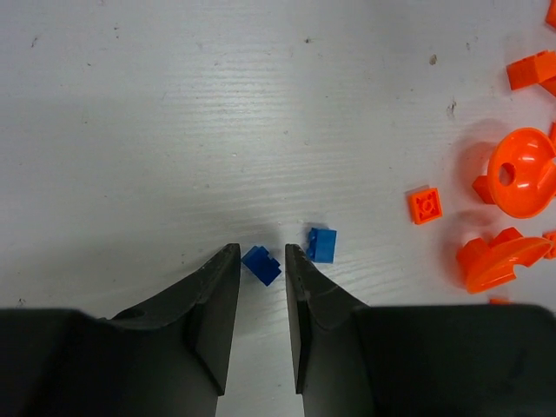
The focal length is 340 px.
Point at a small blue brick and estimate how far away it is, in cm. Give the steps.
Position in the image: (263, 265)
Opposite edges: (249, 251), (275, 277)
Size in pixels = √((275 - 249)² + (277 - 251)²) = 37 px
True size ≈ 1.7 cm
Distance from the camera = focal length · true size / size in pixels = 340 · 1.7 / 37 = 15.6 cm
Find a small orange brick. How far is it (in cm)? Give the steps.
Position in the image: (426, 208)
Opposite edges: (420, 191), (430, 220)
Size in pixels = √((430 - 420)² + (220 - 191)²) = 31 px
True size ≈ 1.6 cm
Distance from the camera = focal length · true size / size in pixels = 340 · 1.6 / 31 = 17.5 cm
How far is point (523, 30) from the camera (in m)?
0.192
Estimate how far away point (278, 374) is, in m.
0.165
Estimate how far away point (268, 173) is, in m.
0.155
